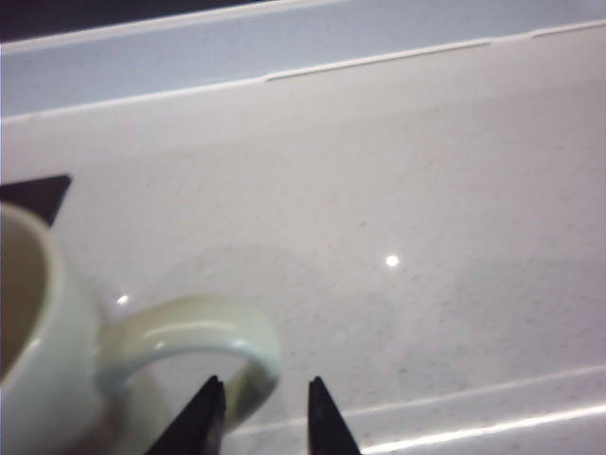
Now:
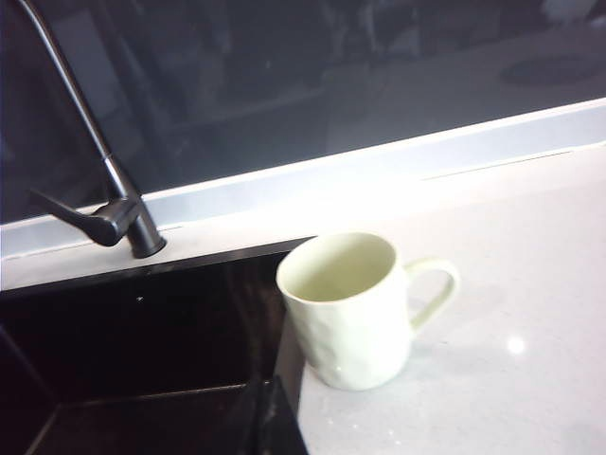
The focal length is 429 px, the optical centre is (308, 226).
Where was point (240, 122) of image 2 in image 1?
out of view
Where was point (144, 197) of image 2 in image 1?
out of view
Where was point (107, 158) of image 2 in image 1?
out of view
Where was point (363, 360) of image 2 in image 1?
out of view
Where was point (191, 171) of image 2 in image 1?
out of view
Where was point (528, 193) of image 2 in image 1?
[433, 106]
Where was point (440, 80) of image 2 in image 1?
out of view
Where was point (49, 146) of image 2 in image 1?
out of view
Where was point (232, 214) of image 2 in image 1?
out of view
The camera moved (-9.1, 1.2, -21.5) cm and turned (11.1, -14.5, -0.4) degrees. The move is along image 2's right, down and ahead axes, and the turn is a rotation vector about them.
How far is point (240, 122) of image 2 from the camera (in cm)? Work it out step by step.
Match in image 1: out of view, so can't triangulate
Estimated depth ≈ 59.3 cm
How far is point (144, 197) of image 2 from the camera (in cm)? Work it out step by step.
Match in image 1: out of view, so can't triangulate
Estimated depth ≈ 65.0 cm
